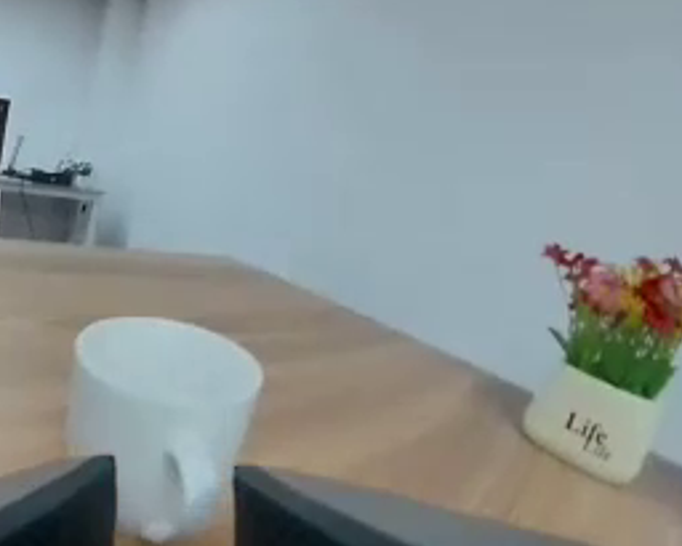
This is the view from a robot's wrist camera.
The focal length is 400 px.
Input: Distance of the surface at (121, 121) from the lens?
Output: 2.53 m
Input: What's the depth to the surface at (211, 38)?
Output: 1.86 m
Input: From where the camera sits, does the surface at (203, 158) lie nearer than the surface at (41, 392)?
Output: No
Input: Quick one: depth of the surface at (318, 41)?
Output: 1.43 m
